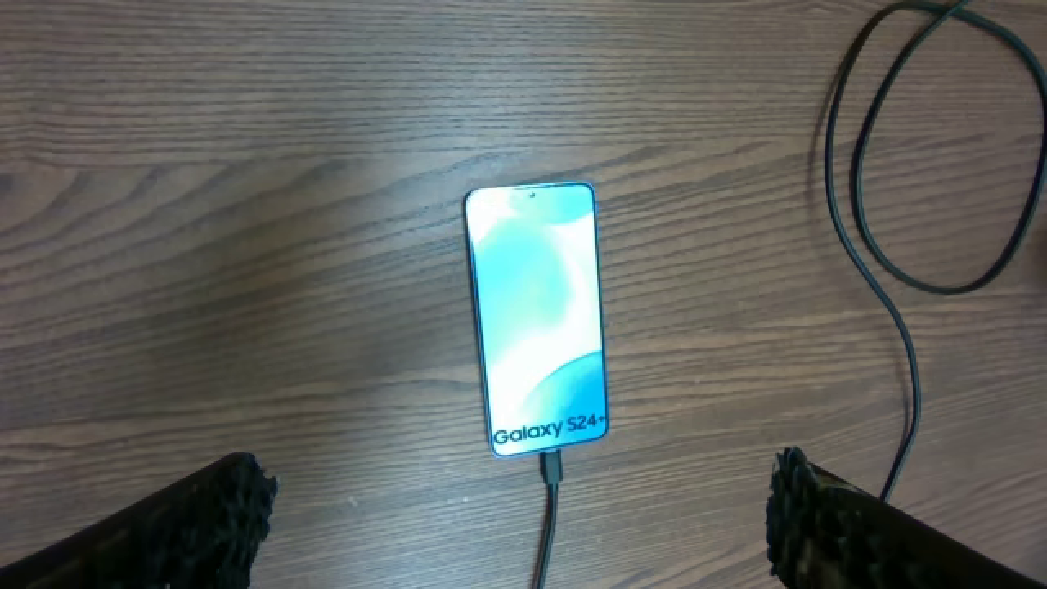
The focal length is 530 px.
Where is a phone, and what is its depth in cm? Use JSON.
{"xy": [529, 221], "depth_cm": 30.0}
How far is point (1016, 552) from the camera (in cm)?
46.5
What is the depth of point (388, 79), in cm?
27.9
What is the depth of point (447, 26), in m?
0.282
